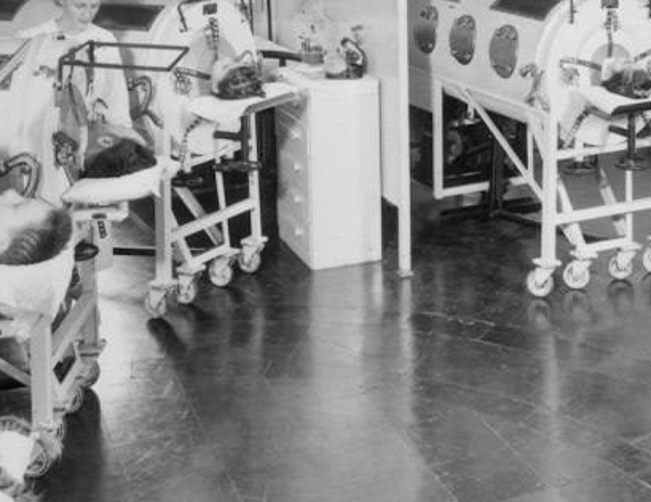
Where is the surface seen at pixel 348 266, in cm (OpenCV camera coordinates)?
(11, 8, 723)

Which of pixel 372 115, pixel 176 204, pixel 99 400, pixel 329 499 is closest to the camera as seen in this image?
pixel 329 499

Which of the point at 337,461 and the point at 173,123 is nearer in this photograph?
the point at 337,461

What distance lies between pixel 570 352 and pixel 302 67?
236 centimetres

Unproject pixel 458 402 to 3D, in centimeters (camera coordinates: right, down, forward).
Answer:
(48, 54, 543)

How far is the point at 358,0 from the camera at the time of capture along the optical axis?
7528 millimetres

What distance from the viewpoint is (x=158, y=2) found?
673 cm

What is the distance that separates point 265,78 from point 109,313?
1249 millimetres

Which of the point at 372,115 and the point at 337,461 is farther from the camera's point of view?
the point at 372,115

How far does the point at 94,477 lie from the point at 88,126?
4.21 ft

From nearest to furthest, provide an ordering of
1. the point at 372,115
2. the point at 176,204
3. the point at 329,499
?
the point at 329,499
the point at 372,115
the point at 176,204

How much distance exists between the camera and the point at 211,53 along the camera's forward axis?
665 centimetres

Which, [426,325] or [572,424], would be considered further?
[426,325]

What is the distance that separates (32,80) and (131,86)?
1.70 m

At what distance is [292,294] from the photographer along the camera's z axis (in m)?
6.85

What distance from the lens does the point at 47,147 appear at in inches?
180

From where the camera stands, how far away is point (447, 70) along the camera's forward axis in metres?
7.75

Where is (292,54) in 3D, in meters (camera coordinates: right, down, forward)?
(-0.16, -1.01, 7.86)

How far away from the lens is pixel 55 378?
5371mm

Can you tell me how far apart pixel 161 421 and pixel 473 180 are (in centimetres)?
336

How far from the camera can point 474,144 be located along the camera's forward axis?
826cm

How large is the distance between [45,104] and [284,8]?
4.37m

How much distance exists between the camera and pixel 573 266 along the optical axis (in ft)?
22.0
